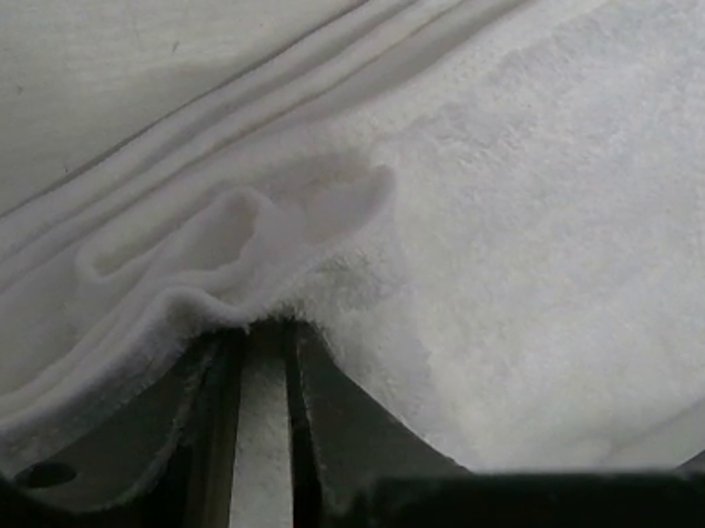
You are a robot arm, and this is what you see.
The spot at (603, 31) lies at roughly 19.5 centimetres from the camera.
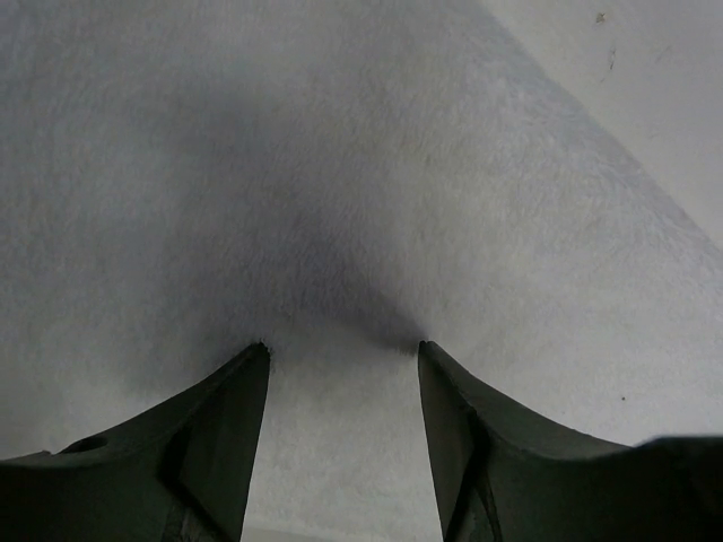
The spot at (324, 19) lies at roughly 10.4 centimetres from the camera.
